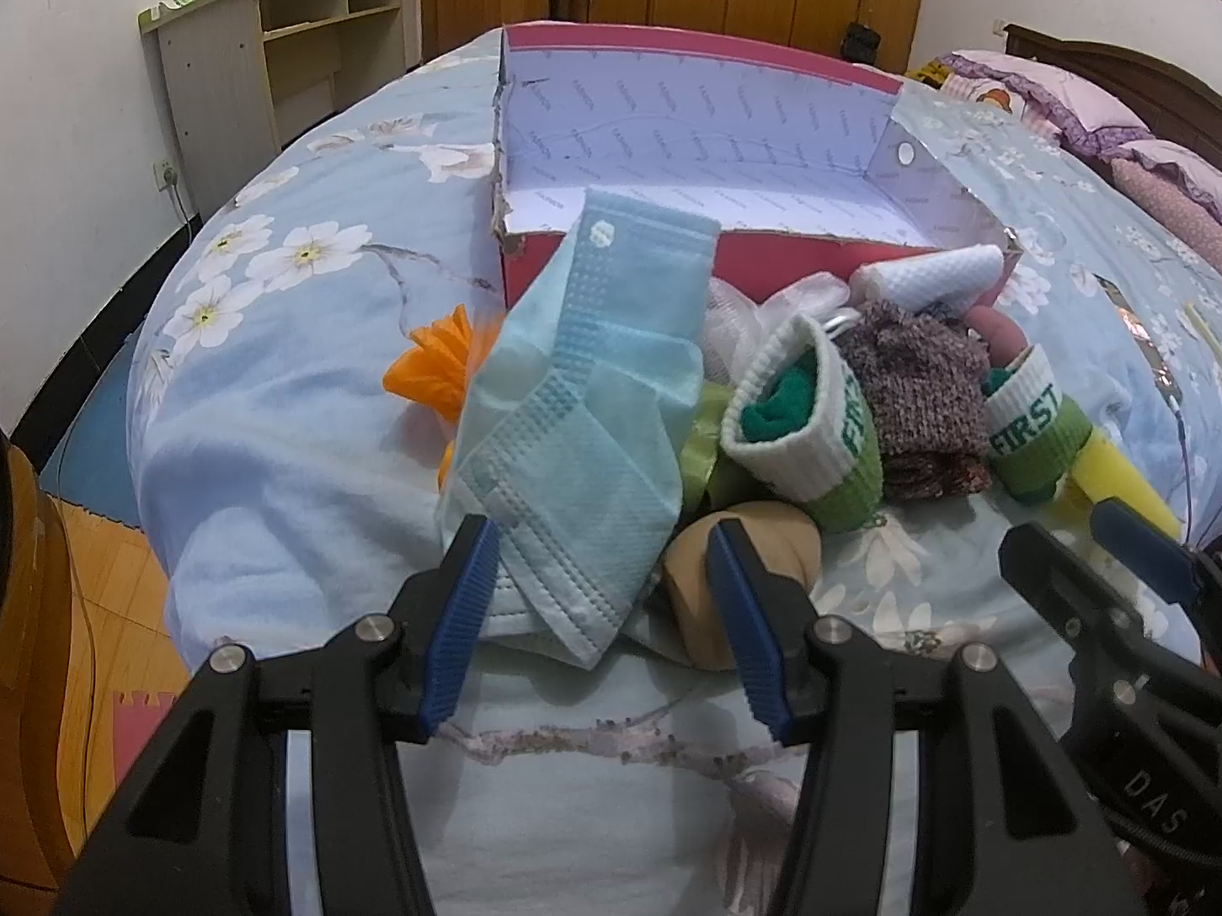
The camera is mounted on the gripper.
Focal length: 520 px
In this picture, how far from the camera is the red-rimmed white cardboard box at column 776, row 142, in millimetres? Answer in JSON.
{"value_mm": 319}
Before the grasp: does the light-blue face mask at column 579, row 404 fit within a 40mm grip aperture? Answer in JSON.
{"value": false}
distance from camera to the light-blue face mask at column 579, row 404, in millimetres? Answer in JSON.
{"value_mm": 121}
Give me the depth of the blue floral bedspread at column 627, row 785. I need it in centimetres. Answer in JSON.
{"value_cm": 9.9}
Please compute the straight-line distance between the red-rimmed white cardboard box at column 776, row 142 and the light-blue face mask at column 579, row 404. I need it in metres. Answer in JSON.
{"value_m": 0.300}
